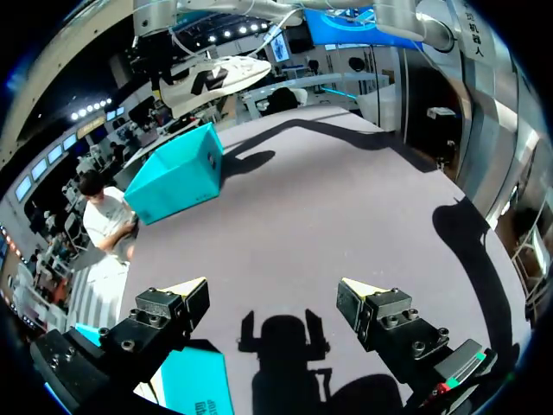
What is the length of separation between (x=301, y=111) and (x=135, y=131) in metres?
5.85

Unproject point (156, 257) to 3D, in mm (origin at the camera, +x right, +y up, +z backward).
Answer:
(-318, -122, -409)

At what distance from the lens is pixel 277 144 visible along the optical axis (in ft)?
2.16

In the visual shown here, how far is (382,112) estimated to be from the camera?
1540 millimetres

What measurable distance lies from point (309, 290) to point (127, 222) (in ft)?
4.97

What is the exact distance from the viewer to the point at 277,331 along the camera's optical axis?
0.778 feet

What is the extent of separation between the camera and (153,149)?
1751mm

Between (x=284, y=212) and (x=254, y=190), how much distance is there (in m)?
0.13

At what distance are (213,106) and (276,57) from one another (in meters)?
3.96

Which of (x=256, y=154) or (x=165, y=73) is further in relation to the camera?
(x=256, y=154)

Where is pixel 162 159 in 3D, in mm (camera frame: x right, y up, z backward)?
(-530, 246, -719)

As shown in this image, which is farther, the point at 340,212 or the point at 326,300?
the point at 340,212

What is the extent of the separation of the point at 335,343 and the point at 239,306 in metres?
0.17

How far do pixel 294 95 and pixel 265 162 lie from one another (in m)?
1.26

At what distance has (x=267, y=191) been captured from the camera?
475 mm

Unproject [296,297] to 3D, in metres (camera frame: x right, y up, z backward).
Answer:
(0.035, -0.138, -0.270)

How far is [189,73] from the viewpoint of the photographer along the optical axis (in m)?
0.30

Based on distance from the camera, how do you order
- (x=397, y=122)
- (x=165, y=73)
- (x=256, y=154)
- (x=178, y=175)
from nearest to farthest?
(x=165, y=73) < (x=178, y=175) < (x=256, y=154) < (x=397, y=122)

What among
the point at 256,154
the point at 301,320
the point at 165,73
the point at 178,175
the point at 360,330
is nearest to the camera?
the point at 360,330

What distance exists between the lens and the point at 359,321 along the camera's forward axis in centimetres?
6.9

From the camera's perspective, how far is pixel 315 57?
3749 millimetres

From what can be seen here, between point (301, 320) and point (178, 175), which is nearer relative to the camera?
point (301, 320)

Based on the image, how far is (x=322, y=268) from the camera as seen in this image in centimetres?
29.3
